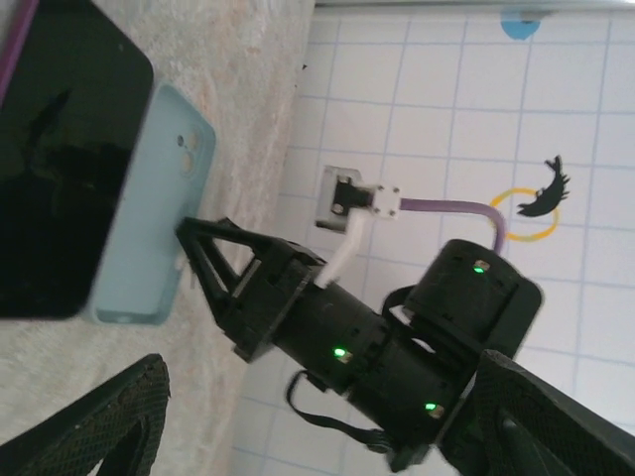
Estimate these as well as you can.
My fingers vs the purple phone at (x=21, y=15): how far apart, left to right? (in cm)
left: 11.8 cm
7 cm forward along the gripper axis — would that still leave it short of the purple phone at (x=21, y=15)? Answer yes or no.
yes
in the cam frame, jaws up or down toward the purple phone at (x=21, y=15)
up
